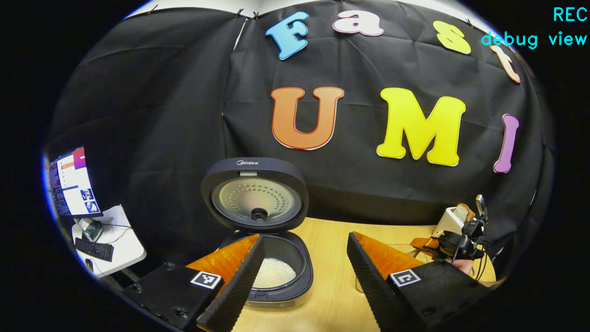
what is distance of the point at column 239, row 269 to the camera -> 8.6 cm, roughly.
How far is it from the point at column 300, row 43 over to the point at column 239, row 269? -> Best guess: 87.8 cm.
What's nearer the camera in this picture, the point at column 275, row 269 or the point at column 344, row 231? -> The point at column 275, row 269 is closest.
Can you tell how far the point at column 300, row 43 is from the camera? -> Maybe 58.8 cm.
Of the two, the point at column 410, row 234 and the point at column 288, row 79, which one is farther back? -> The point at column 288, row 79 is the more distant one.
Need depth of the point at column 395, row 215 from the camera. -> Estimated at 59.6 cm.
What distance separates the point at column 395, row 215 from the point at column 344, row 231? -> About 23.6 cm, straight-line.
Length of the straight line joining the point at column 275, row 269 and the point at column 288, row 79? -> Looks like 80.3 cm.
